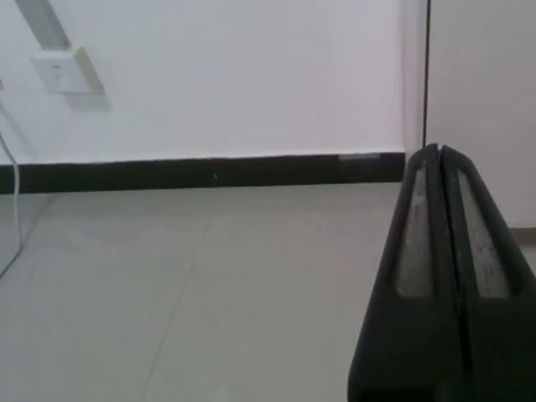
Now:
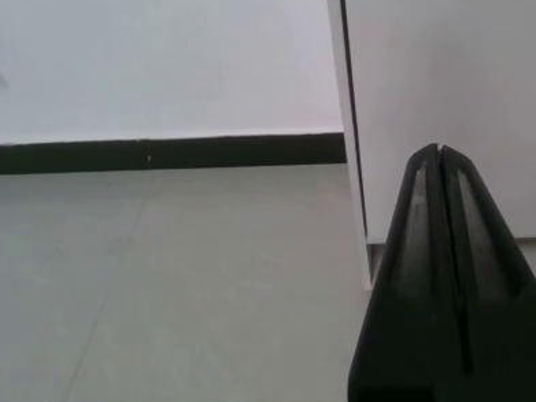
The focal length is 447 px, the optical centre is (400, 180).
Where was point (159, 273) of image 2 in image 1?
[231, 272]
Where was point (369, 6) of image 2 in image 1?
[453, 20]
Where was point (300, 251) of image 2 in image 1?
[356, 252]
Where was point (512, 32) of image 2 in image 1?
out of view
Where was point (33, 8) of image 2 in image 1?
[147, 44]
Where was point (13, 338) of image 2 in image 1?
[104, 326]
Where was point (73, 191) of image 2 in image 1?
[149, 205]
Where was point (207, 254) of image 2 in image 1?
[273, 255]
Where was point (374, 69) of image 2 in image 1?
[452, 70]
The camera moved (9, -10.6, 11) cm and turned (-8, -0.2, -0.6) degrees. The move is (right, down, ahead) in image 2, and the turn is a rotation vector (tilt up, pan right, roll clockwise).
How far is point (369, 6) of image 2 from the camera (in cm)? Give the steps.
Same point in image 1: (453, 20)
Lens distortion: small
Without the rotation = (453, 20) rotated by (8, 0.2, 0.6) degrees = (460, -54)
Shift in x = 460 − 369 = 91 px
Pixels from centre = 460 − 400 = 60 px
Depth = (focal length × move right − pixels from centre × move ahead) ÷ shift = (447 × 9 − 60 × 11) ÷ 91 = (4023 − 660) ÷ 91 = 3363 ÷ 91 = 37.0 cm
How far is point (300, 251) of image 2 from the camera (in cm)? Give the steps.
Same point in image 1: (356, 252)
Lens distortion: small
Without the rotation = (356, 252) rotated by (8, 0.2, 0.6) degrees = (358, 189)
Shift in y = 189 − 251 = -62 px
Pixels from centre = 189 − 180 = 9 px
Depth = (focal length × move down − pixels from centre × move ahead) ÷ shift = (447 × (-10.6) − 9 × 11) ÷ (-62) = (-4738.2 − 99) ÷ (-62) = -4837.2 ÷ (-62) = 78.0 cm
